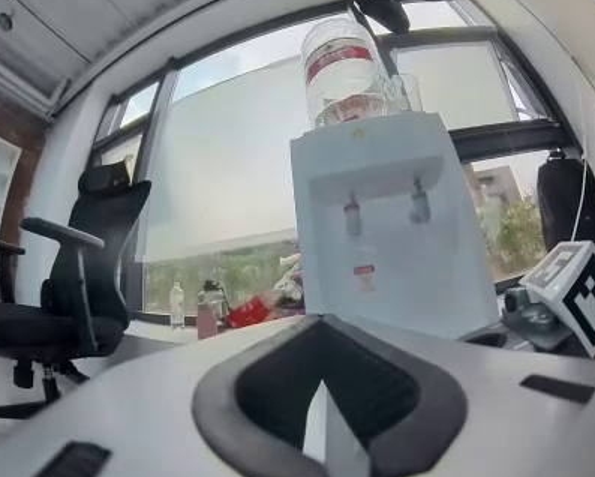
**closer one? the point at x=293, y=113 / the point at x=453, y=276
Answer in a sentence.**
In the comparison between the point at x=293, y=113 and the point at x=453, y=276, the closer to the camera is the point at x=453, y=276.

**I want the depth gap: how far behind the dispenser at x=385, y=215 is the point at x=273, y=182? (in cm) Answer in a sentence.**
Depth-wise, the point at x=273, y=182 exceeds the dispenser at x=385, y=215 by 77.8 cm.

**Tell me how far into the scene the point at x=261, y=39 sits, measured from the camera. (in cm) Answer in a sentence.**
From where the picture was taken, the point at x=261, y=39 is about 140.0 cm away.

